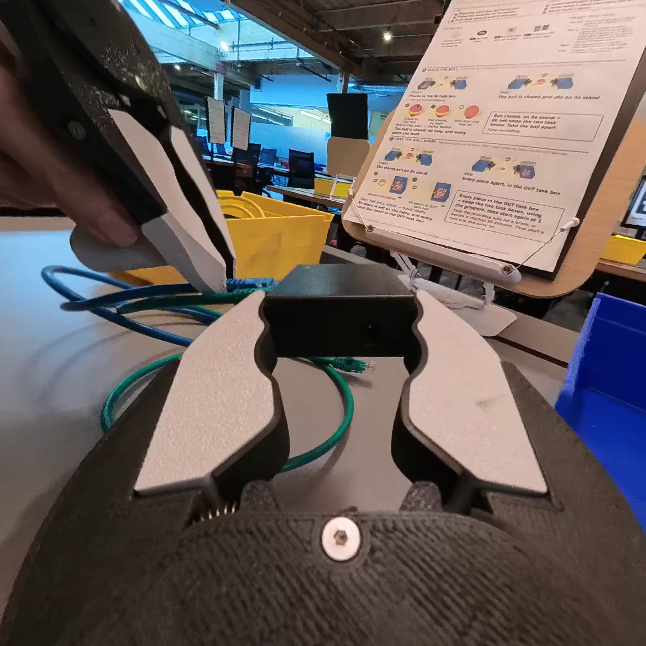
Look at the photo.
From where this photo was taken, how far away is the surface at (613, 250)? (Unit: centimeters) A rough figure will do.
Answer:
134 centimeters or so.
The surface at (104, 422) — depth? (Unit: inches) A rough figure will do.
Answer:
The camera is 8 inches from the surface at (104, 422).
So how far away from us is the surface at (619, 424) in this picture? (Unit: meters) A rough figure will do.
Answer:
I'd say 0.29 meters.
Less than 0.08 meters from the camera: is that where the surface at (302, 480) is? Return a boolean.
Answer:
false
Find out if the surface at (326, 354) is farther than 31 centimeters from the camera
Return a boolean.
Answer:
false
